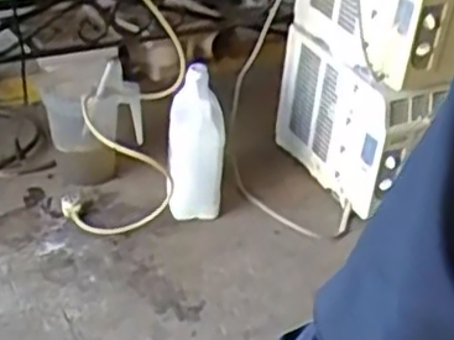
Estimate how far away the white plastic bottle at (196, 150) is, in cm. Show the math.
Opposite edges: (196, 62), (196, 219)
Real span ≈ 33.8 cm
Span in the image = 219 - 62 = 157 px
Focal length ≈ 780 px
Depth = focal length * real span / span in the image = 780 * 33.8 / 157 = 167.9 cm
